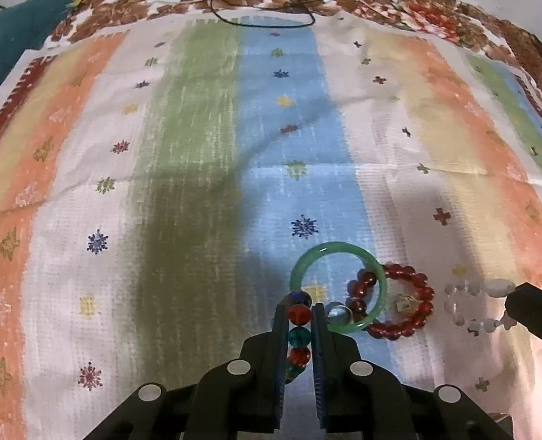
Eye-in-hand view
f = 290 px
Operator: Not the pixel distance, the real one: how far is the spot at [218, 376] from the spot at [104, 328]? No need to be exact. Spell it out.
Robot: seven inches
Operator: Identify whichever of the spot at [104, 328] and the spot at [345, 369] lies farther from the camera.
Robot: the spot at [104, 328]
Operator: Quick one: the spot at [486, 392] nearer the lens than the spot at [116, 96]?
Robot: yep
Operator: How far does the camera sit from the spot at [218, 376]? No need to be exact. Spell it out.
Robot: three inches
Operator: distance from camera to the spot at [424, 41]? No need to be exact. Spell it out.
Robot: nineteen inches
Operator: what depth is the spot at [343, 209] at
No need to be exact. Spell it out.
Robot: ten inches
Operator: What is the Euclidean distance between the spot at [424, 41] and the spot at [486, 392]? No need to be exact. Spell it out.
Robot: twenty-six inches
